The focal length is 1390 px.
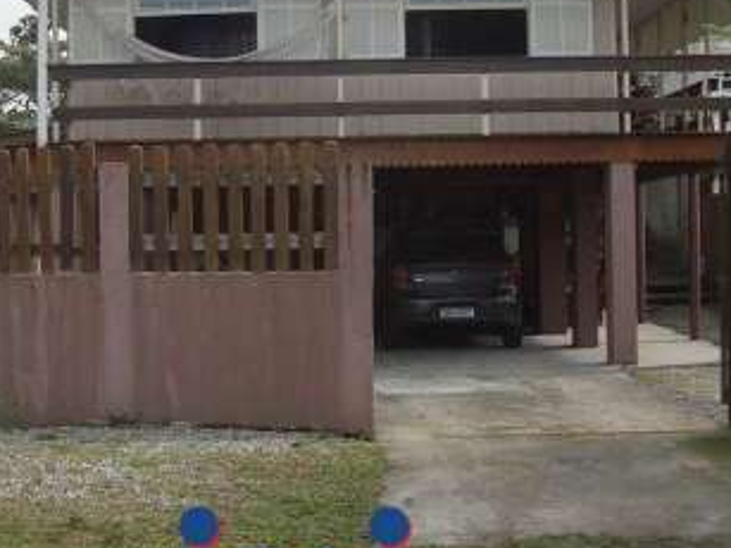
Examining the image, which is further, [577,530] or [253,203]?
[253,203]

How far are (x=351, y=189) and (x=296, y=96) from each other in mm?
5086

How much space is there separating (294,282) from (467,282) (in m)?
5.22

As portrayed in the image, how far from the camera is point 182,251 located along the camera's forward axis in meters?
9.70

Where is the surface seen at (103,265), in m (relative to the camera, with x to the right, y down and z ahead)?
(-1.83, -0.06, 9.66)

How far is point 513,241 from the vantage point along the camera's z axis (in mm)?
16426

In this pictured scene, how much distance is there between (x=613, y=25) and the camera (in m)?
15.5

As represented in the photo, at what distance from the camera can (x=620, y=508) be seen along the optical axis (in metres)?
7.84

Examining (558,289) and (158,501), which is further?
(558,289)

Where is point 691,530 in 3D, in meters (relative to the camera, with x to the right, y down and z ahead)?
(1.69, 1.32, 7.41)

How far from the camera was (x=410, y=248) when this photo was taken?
14904 millimetres

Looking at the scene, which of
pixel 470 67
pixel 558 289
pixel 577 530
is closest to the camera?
pixel 577 530

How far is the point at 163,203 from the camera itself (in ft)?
31.7

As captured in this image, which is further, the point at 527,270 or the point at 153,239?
the point at 527,270

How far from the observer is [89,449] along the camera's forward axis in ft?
29.2

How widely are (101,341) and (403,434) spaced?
7.29 feet

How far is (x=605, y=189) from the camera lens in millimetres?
14649

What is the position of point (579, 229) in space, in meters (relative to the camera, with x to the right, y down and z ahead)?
(2.46, -0.51, 16.19)

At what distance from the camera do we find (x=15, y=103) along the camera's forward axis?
135 feet

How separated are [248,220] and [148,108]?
4058mm

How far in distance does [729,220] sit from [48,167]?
494cm

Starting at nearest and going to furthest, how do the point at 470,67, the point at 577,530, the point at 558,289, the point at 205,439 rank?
the point at 577,530, the point at 205,439, the point at 470,67, the point at 558,289

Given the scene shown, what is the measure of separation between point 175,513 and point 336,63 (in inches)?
280
